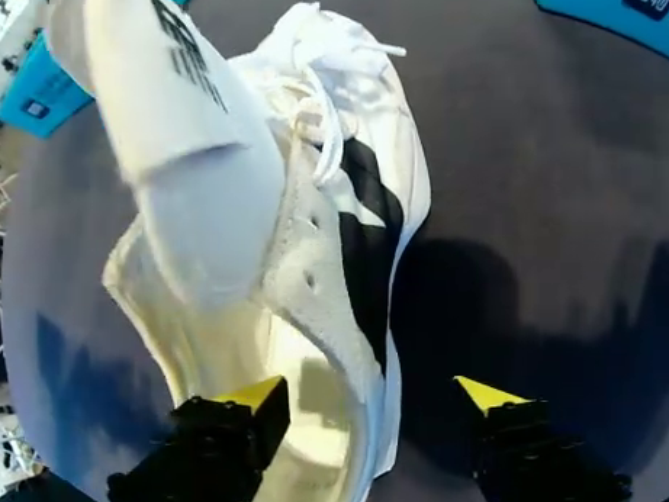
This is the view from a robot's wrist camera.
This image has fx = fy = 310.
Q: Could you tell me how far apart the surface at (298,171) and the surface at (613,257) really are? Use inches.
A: 7.6
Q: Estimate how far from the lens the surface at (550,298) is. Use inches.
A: 5.6
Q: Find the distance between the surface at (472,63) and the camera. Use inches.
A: 6.8
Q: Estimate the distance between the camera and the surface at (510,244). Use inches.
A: 6.0
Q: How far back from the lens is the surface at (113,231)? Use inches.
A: 9.3
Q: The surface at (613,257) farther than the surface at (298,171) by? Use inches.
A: 2.1
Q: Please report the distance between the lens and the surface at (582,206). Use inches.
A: 5.6
